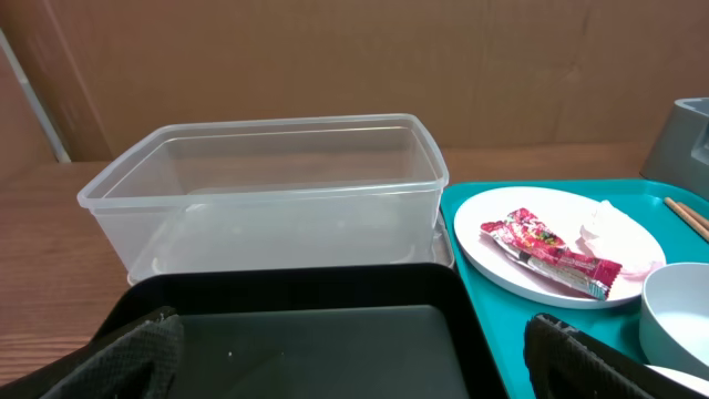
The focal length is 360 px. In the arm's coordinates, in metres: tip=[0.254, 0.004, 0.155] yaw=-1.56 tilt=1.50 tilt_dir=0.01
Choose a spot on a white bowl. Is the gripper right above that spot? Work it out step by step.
White bowl: at (676, 288)
Going straight down, the gripper lands: below the picture
Offset right in the picture ≈ 0.248 m
Offset up in the picture ≈ 0.140 m
Picture right, in the arm's axes = (cos(yaw), sin(yaw)) = (cos(-1.56), sin(-1.56)) = (0.011, -1.000)
Picture up, in the arm's axes = (-sin(yaw), cos(yaw)) = (1.000, 0.011)
Move = offset right * picture right + offset up * picture up = 0.248 * (0.011, -1.000) + 0.140 * (1.000, 0.011) = (0.143, -0.246) m
Goal = tip + move = (0.254, 0.004) + (0.143, -0.246) = (0.397, -0.242) m
Length of the move = sqrt(0.143^2 + (-0.246)^2) = 0.285 m
Lined up (within 0.02 m)? 0.285 >= 0.02, so no
